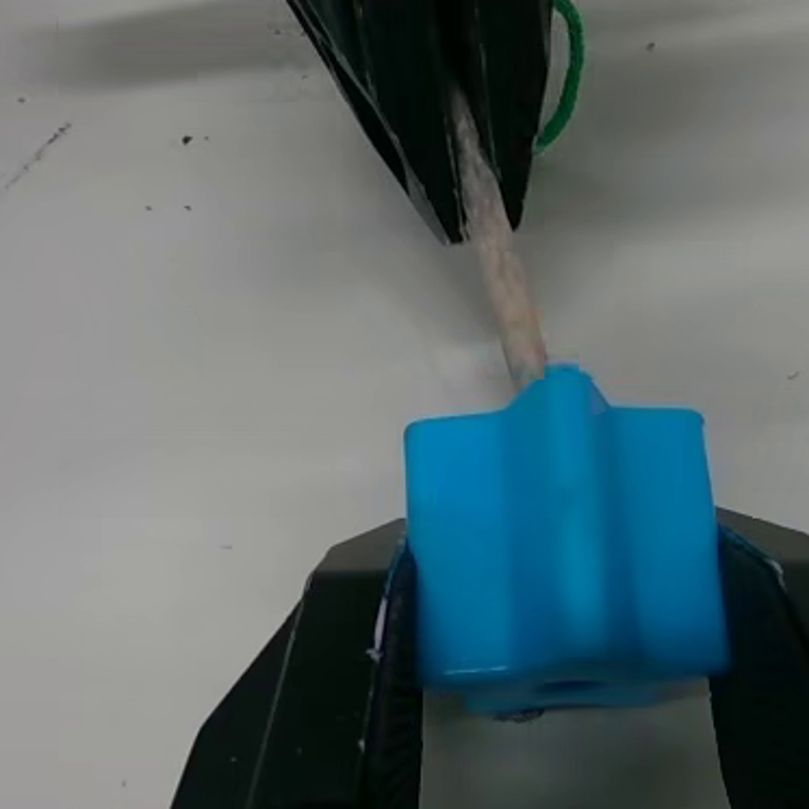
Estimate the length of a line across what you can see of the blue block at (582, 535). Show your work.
Real size: about 2.9 cm
Opposite edges: (413, 550), (714, 525)
Size in the image = sqrt((714 - 413)^2 + (550 - 525)^2) = 302 px
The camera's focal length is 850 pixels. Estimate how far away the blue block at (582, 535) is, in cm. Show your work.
Distance from the camera = focal length * real size / size in the image = 850 * 2.9 / 302 = 8.2 cm
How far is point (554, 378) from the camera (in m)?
0.081
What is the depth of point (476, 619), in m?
0.079
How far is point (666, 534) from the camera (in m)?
0.081
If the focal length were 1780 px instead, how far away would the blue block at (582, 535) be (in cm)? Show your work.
Distance from the camera = focal length * real size / size in the image = 1780 * 2.9 / 302 = 17.1 cm
